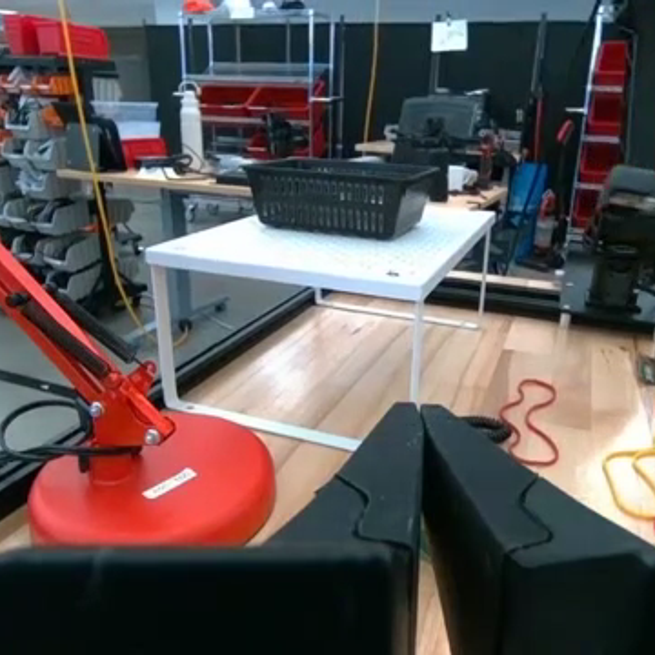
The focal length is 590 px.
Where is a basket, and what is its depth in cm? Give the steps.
Pixel: (355, 199)
Opposite edges: (252, 192), (424, 203)
Size in pixels = √((424 - 252)² + (203 - 192)²) = 172 px
Physical size ≈ 15.3 cm
Depth = focal length · physical size / size in pixels = 590 · 15.3 / 172 = 52.5 cm
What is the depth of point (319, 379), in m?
0.56
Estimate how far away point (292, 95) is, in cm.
438.0
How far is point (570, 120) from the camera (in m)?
3.64
